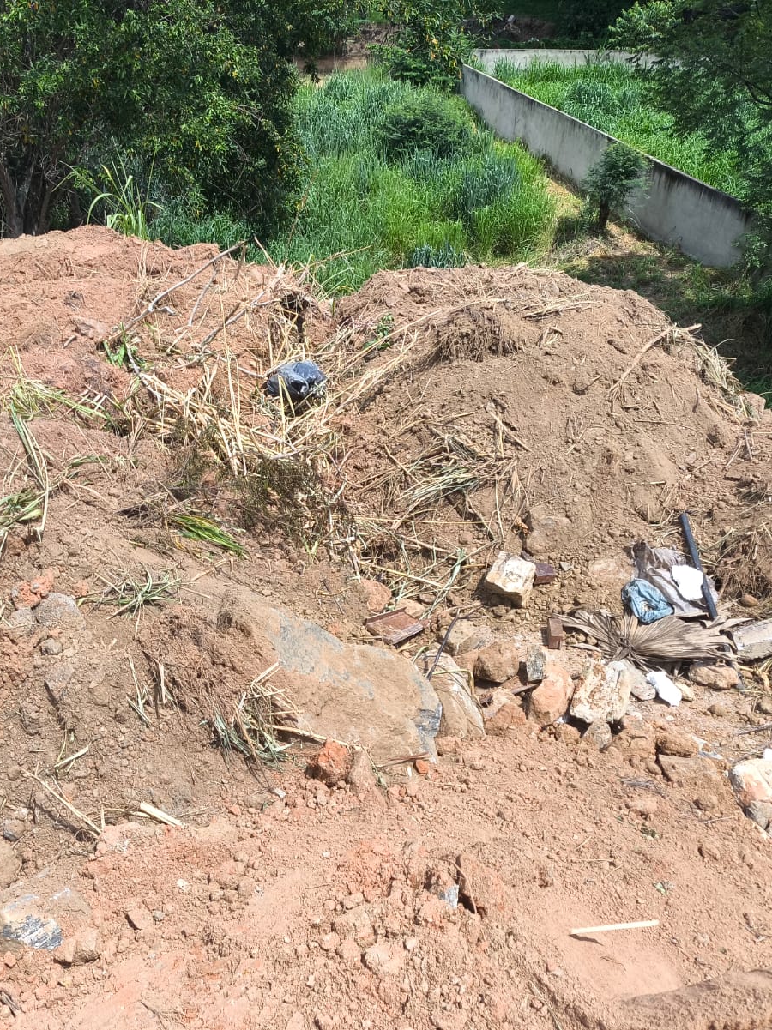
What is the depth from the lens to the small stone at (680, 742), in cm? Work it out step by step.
Edges: (656, 741), (699, 747)
Physical span across the line of sight ≈ 16.4 cm
Apparent span = √((699 − 656)² + (747 − 741)²) = 43 px
Focal length ≈ 910 px
Distance = focal length × physical span ÷ apparent span = 910 × 16.4 ÷ 43 = 347.1 cm
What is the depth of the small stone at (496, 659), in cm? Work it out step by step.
Edges: (474, 665), (519, 665)
Physical span across the line of sight ≈ 18.7 cm
Apparent span = 519 − 474 = 45 px
Distance = focal length × physical span ÷ apparent span = 910 × 18.7 ÷ 45 = 378.2 cm
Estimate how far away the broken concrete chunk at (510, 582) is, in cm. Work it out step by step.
Edges: (486, 573), (531, 592)
Physical span across the line of sight ≈ 22.4 cm
Apparent span = √((531 − 486)² + (592 − 573)²) = 49 px
Distance = focal length × physical span ÷ apparent span = 910 × 22.4 ÷ 49 = 416.0 cm
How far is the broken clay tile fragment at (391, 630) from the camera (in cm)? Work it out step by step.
Edges: (365, 625), (424, 625)
Physical span across the line of sight ≈ 26.5 cm
Apparent span = 424 − 365 = 59 px
Distance = focal length × physical span ÷ apparent span = 910 × 26.5 ÷ 59 = 408.7 cm
